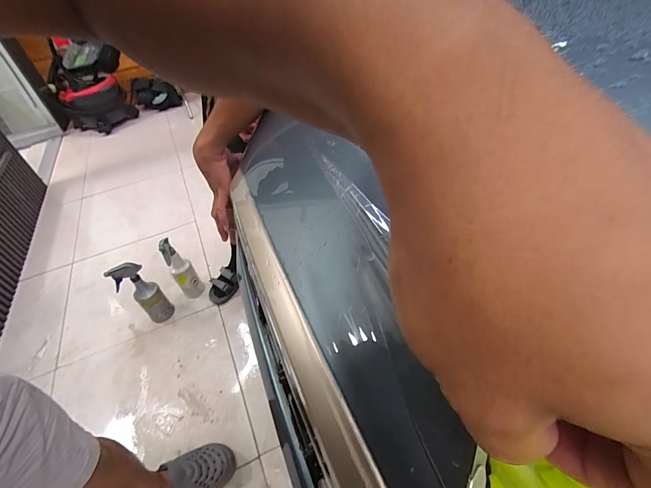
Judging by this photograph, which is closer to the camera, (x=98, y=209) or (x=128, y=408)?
(x=128, y=408)

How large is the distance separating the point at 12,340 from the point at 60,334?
175 mm

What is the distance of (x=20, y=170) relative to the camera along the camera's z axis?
6.894ft

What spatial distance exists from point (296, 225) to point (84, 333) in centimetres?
114.8

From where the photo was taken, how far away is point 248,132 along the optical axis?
0.702 m

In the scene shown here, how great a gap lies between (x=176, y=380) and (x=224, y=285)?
38.1 cm

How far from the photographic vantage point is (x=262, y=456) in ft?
3.082

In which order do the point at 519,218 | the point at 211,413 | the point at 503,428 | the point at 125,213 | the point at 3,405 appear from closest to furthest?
the point at 519,218
the point at 503,428
the point at 3,405
the point at 211,413
the point at 125,213

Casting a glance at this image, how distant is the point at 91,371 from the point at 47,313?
0.458 meters

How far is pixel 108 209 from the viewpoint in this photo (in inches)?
83.16

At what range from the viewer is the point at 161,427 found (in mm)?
1023

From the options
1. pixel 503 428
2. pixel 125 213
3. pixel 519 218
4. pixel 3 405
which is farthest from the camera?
pixel 125 213

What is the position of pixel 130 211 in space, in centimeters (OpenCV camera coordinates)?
(-119.5, -19.7, 203.4)

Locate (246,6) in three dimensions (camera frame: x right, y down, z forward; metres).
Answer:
(-0.021, -0.062, 0.086)

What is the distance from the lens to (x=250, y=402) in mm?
1052

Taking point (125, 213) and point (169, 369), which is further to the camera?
point (125, 213)

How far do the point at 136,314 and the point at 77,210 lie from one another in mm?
1216

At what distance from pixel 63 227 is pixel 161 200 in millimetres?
633

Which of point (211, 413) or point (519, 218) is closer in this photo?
point (519, 218)

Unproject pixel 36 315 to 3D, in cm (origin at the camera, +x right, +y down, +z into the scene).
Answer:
(-126.0, 31.3, 144.6)

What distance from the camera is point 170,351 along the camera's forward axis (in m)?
1.199

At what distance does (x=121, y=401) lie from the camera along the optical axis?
1108 mm

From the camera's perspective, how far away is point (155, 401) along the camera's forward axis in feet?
3.534
